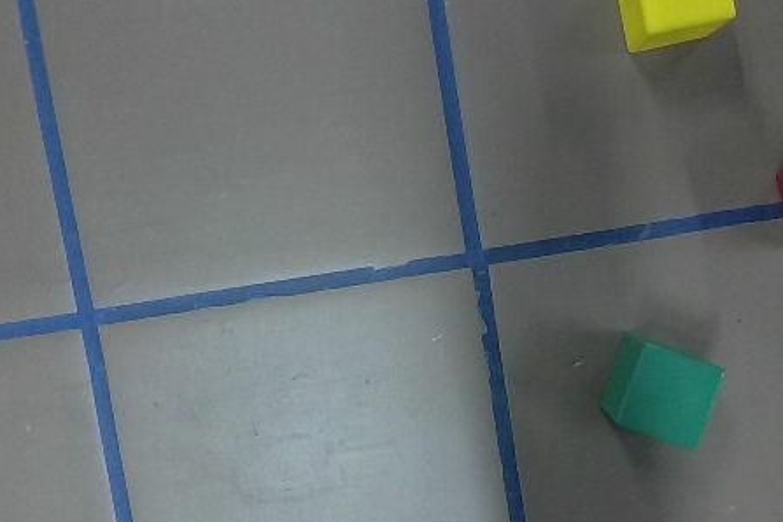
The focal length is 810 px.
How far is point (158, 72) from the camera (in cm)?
48.0
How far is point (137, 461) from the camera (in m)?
0.497
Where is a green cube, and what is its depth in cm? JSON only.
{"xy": [663, 391], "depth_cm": 44.6}
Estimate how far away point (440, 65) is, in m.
0.483
